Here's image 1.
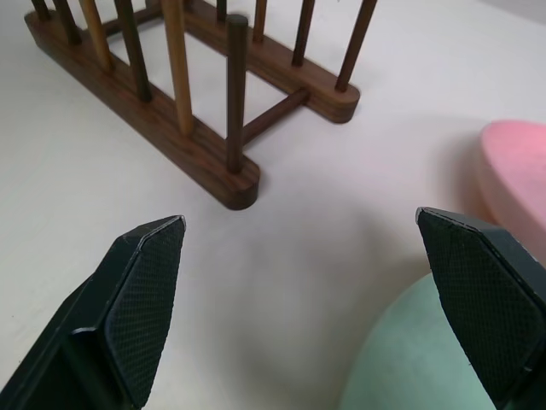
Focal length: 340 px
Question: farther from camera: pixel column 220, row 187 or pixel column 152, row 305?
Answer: Pixel column 220, row 187.

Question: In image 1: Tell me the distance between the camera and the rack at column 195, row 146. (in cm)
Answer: 18.7 cm.

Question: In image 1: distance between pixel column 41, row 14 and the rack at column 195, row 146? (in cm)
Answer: 16.2 cm.

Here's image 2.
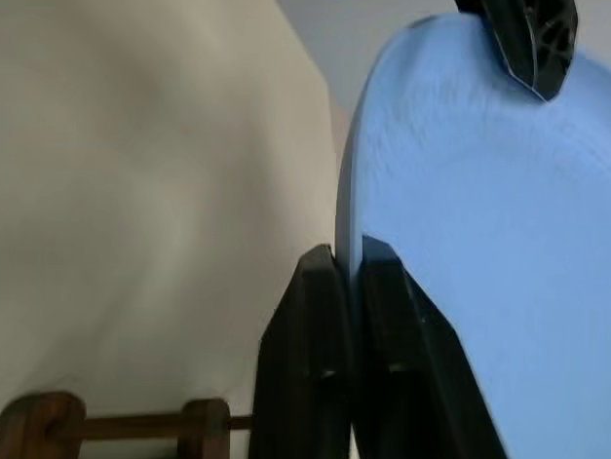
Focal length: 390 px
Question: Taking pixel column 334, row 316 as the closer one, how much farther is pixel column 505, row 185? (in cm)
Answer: 8.2 cm.

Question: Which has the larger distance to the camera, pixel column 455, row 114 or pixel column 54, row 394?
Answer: Pixel column 54, row 394.

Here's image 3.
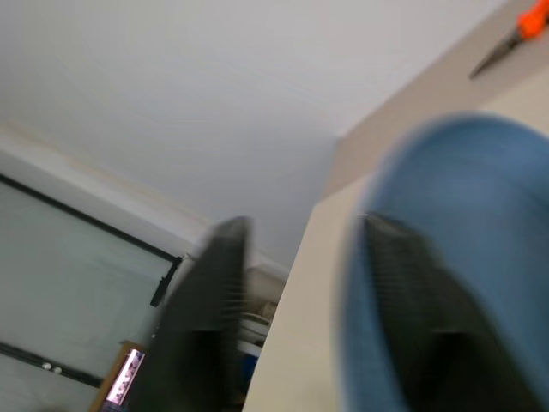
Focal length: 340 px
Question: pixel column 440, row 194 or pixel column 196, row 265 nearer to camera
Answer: Pixel column 196, row 265.

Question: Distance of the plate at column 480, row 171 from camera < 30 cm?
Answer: Yes.

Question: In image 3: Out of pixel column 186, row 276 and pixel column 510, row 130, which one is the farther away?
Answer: Pixel column 510, row 130.

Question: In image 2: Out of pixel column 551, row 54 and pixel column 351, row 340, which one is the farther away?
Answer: Pixel column 551, row 54.

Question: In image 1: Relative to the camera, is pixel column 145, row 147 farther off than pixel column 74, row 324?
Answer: Yes.

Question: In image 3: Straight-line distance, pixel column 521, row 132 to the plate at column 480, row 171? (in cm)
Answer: 2.9 cm.

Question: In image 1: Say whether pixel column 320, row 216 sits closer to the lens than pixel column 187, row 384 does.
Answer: No.

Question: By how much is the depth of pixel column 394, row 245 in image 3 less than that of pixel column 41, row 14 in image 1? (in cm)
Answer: 15.4 cm.

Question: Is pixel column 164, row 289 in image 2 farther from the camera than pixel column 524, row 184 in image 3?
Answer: Yes.

